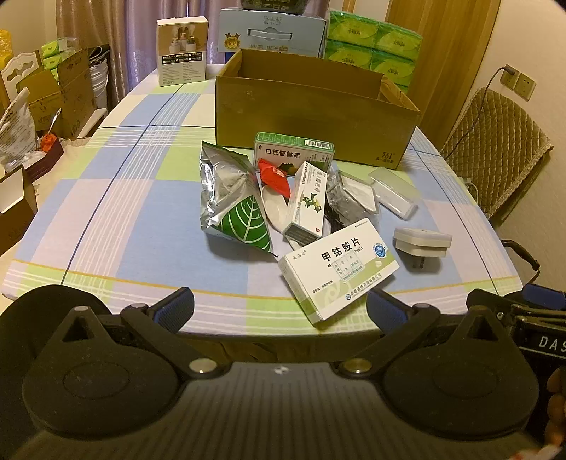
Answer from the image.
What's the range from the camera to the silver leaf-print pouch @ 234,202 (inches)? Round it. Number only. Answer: 11
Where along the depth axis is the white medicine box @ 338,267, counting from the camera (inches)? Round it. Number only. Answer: 10
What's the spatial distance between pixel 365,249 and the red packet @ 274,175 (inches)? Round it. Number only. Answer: 6
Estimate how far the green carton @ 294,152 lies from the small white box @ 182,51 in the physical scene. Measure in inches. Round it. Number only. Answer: 19
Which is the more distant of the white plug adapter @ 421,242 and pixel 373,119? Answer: pixel 373,119
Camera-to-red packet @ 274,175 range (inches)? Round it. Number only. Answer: 14
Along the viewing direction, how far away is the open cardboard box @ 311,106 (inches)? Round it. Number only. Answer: 15
